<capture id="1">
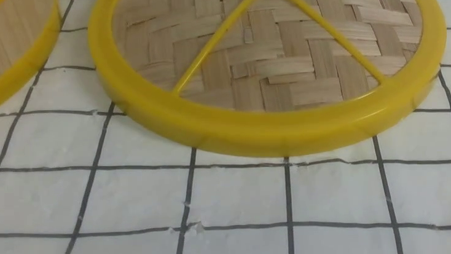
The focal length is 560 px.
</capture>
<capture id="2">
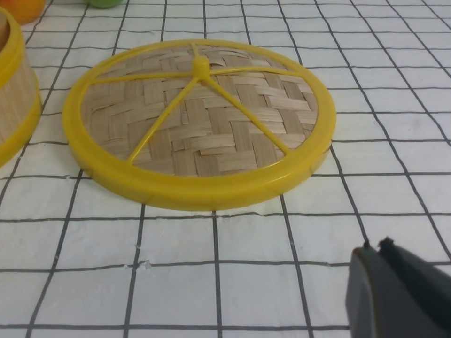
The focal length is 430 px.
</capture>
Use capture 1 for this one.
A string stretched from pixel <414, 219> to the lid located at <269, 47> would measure 12cm.
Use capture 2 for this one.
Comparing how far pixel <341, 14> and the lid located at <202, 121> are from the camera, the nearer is the lid located at <202, 121>.
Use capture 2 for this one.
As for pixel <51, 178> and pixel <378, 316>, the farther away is pixel <51, 178>.
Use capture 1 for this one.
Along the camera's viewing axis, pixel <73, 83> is 34cm out.
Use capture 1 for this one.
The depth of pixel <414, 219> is 25cm.
